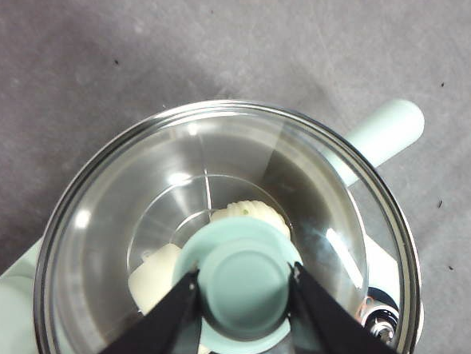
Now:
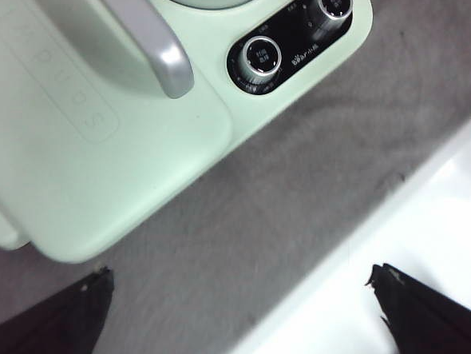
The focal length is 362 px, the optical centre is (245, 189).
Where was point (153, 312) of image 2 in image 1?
out of view
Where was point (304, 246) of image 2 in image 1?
out of view
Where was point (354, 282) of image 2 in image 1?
out of view
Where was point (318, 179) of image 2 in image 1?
out of view
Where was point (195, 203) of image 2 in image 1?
out of view
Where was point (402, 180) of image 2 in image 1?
out of view
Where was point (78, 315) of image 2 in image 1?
on the gripper
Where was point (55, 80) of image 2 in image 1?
out of view
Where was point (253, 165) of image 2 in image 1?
out of view
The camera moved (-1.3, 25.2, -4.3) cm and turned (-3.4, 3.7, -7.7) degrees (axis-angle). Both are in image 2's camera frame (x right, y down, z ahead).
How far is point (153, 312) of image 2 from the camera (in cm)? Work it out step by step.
Match in image 1: out of view, so can't triangulate
Depth by eye ≈ 33.8 cm
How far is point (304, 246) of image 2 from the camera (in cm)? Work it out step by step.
Match in image 1: out of view, so can't triangulate
Depth by eye ≈ 37.3 cm
